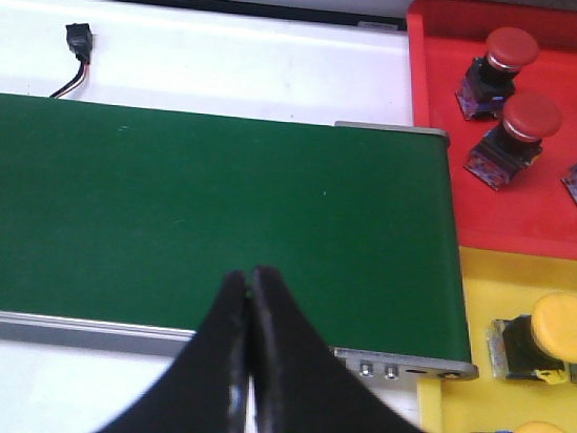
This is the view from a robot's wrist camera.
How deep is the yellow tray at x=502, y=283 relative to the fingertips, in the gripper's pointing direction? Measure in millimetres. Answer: 221 millimetres or so.
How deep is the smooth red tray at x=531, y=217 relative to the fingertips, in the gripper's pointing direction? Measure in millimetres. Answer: 264 millimetres or so.
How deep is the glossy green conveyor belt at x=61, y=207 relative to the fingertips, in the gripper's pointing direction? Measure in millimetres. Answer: 192 millimetres or so.
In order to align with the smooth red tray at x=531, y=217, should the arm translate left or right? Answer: I'd say right.
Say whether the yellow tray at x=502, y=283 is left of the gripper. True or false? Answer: False.
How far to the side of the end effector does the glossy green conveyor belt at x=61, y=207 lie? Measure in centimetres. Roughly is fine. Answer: Estimate: 12 centimetres left.
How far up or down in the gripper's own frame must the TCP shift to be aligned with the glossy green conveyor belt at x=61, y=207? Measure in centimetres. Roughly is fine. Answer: Shift 6 centimetres down.
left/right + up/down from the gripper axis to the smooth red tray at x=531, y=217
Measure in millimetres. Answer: Go 211 millimetres right and 104 millimetres down.
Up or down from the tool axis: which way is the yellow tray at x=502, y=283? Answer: Move down.
